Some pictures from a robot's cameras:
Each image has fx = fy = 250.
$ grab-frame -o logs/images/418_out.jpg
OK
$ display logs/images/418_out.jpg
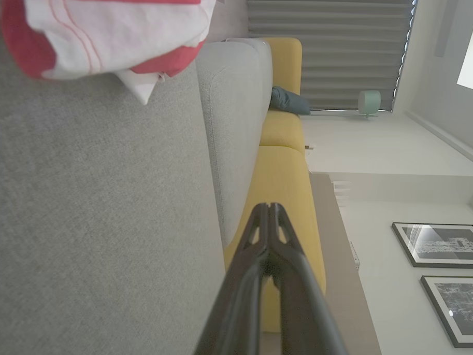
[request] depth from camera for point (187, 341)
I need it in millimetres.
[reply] 327 mm
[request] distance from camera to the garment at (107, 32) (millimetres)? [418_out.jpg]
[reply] 114 mm
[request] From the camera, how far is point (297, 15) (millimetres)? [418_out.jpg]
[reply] 3230 mm
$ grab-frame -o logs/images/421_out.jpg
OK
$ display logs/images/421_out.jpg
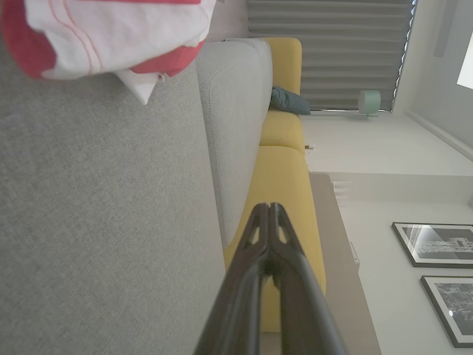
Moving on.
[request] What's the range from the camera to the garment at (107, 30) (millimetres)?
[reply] 114 mm
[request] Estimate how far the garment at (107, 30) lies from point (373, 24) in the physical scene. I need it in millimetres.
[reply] 3989 mm
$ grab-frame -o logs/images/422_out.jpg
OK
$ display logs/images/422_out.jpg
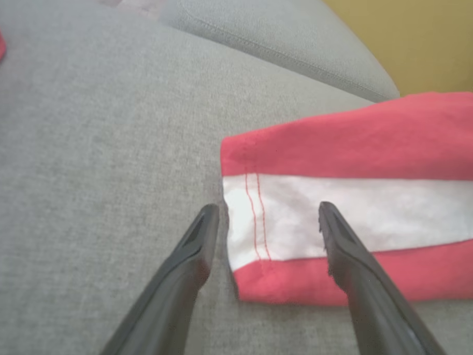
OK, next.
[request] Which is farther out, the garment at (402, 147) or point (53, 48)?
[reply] point (53, 48)
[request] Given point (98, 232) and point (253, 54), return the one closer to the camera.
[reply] point (98, 232)
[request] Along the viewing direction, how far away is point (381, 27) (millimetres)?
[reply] 762 mm
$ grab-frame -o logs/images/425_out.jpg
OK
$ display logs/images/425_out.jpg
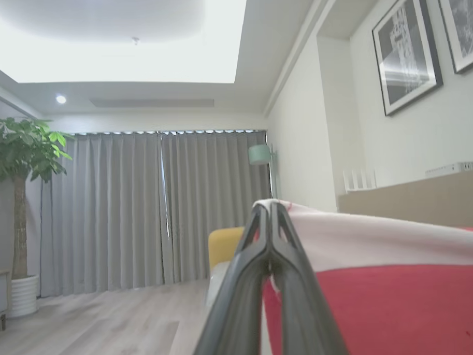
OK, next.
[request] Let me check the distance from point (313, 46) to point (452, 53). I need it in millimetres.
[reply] 1148 mm
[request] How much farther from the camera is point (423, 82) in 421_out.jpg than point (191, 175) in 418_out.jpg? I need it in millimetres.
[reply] 2872 mm
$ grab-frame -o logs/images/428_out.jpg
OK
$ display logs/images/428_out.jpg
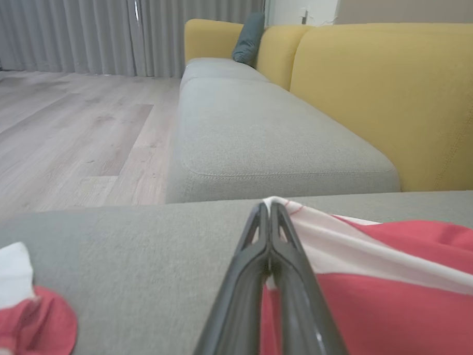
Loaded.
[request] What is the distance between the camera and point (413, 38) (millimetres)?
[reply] 638 mm
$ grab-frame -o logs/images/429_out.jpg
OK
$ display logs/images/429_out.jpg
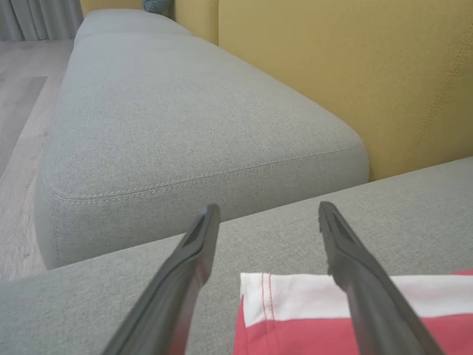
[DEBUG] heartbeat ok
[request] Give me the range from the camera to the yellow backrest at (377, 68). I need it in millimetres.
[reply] 485 mm
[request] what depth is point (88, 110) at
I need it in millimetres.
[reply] 456 mm
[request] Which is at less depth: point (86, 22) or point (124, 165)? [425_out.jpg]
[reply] point (86, 22)
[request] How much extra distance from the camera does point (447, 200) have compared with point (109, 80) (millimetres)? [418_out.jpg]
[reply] 1781 mm
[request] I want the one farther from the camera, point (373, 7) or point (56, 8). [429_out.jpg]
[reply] point (56, 8)
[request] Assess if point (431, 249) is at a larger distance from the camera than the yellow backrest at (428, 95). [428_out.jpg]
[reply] no
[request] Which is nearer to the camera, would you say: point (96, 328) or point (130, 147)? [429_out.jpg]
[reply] point (96, 328)
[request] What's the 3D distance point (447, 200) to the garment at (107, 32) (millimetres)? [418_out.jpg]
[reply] 2663 mm
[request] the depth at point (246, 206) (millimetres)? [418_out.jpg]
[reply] 1113 mm
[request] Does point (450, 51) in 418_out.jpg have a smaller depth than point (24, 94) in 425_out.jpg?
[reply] yes
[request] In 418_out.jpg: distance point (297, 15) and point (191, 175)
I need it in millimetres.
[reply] 3657 mm
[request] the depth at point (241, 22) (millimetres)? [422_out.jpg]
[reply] 454 mm
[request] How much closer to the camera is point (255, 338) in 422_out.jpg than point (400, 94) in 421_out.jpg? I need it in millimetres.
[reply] 3341 mm
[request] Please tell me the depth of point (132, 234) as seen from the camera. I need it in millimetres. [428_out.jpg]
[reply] 298 mm
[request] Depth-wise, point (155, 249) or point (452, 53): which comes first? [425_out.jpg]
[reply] point (452, 53)
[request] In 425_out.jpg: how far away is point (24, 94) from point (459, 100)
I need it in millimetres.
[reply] 4143 mm
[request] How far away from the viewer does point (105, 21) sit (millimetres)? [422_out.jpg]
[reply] 230 mm
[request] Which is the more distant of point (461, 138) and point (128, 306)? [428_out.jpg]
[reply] point (461, 138)
